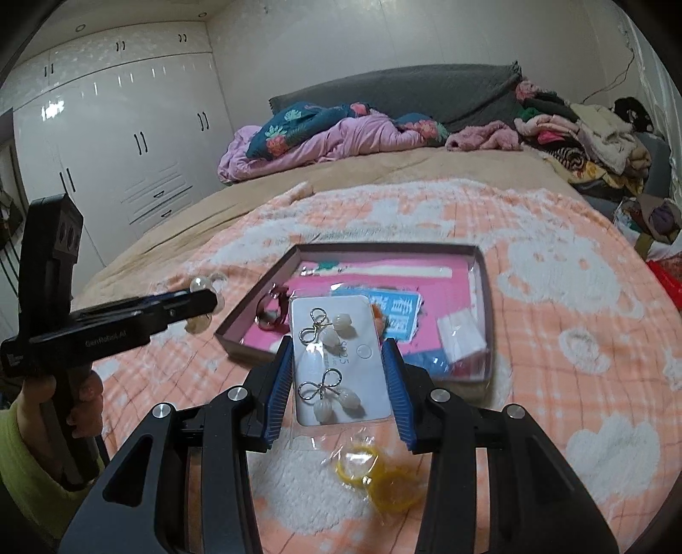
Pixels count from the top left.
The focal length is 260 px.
Q: What's the depth of the earring card at <341, 362> in this frame?
A: 0.107 m or so.
Q: What is the depth value of the spot at pixel <336, 286>?
A: It's roughly 0.384 m from the lens.
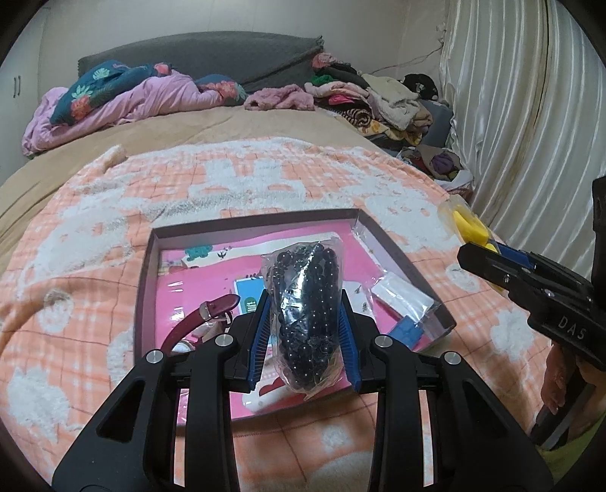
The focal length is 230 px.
Q: What's the depth of the shallow box at <242, 224> in this frame?
A: 0.300 m or so.
Q: What is the depth value of the maroon strap at <204, 318>?
A: It's roughly 0.147 m from the lens.
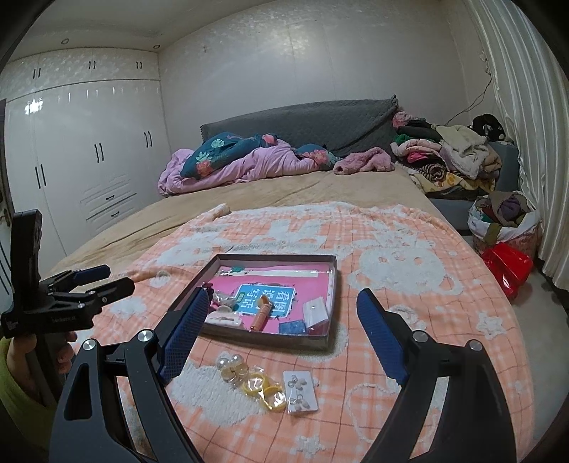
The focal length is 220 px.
Q: What's the depth of the earring card at <300, 392> in this frame?
A: 0.229 m or so.
Q: What is the depth value of the spot at pixel <147, 265>?
A: It's roughly 0.619 m from the lens.
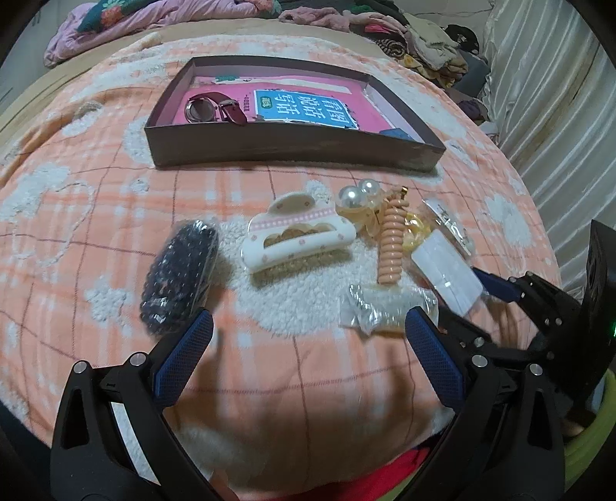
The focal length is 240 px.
Q: What's the depth of the shallow dark brown cardboard tray at <292, 150> in this frame?
A: 0.191 m or so.
Q: What is the depth value of the spot at pixel <232, 91>?
A: It's roughly 0.250 m from the lens.
